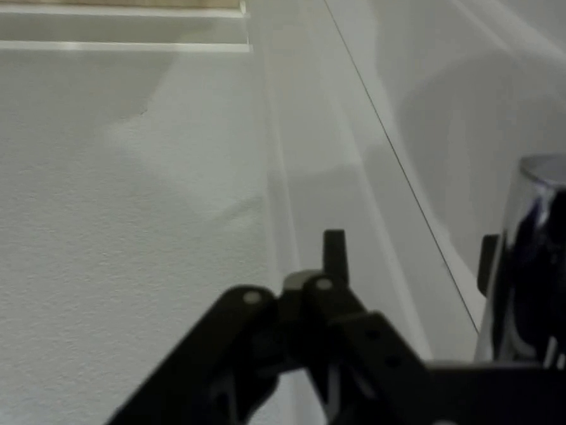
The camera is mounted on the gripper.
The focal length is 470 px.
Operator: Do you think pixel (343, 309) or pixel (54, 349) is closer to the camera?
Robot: Pixel (343, 309).
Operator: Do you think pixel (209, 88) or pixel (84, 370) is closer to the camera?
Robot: Pixel (84, 370).
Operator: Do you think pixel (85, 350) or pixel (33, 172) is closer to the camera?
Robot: Pixel (85, 350).
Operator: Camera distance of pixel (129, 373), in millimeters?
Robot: Around 365mm.
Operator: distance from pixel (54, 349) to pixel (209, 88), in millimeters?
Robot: Around 396mm.
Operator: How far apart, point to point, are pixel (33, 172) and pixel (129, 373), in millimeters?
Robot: Around 267mm.
